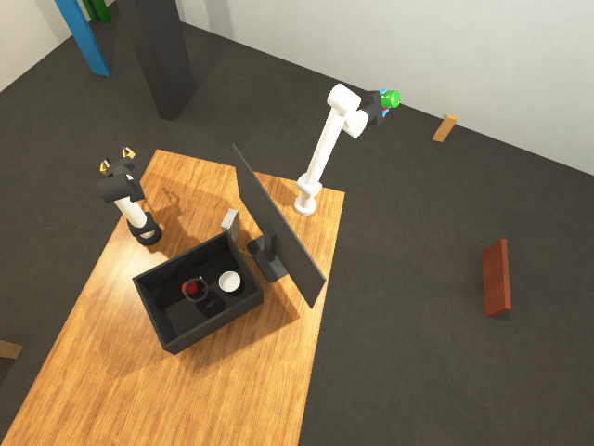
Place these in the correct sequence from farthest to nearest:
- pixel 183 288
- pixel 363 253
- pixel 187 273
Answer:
pixel 363 253
pixel 187 273
pixel 183 288

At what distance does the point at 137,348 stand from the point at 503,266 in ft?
7.235

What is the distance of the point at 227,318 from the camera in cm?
134.8

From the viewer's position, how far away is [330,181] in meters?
2.778

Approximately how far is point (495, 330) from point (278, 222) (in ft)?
6.337

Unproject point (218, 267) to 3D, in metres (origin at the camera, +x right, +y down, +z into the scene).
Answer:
(-0.346, 0.195, 1.526)

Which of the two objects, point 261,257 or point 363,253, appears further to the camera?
point 363,253

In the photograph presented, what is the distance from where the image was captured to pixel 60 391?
4.161 ft

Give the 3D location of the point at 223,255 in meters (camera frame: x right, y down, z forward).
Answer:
(-0.331, 0.148, 1.551)

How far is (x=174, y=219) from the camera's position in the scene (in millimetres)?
1618

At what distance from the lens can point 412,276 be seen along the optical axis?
2461 mm

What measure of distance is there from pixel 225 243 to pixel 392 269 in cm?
141.0

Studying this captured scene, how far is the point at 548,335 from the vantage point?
7.678 feet

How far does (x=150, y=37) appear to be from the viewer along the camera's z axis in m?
2.306

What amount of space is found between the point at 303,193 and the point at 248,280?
1.482 feet

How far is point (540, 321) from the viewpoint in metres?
2.380

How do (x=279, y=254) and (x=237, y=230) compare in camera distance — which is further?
(x=237, y=230)

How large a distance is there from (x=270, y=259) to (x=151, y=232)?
536 millimetres

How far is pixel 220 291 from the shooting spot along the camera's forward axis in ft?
4.849

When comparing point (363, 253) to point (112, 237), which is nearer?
point (112, 237)

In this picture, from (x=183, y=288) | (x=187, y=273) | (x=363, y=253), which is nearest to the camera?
(x=183, y=288)

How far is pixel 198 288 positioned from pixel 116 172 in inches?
22.30

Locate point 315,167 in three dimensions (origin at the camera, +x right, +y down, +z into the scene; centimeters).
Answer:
(7.4, -22.7, 141.7)
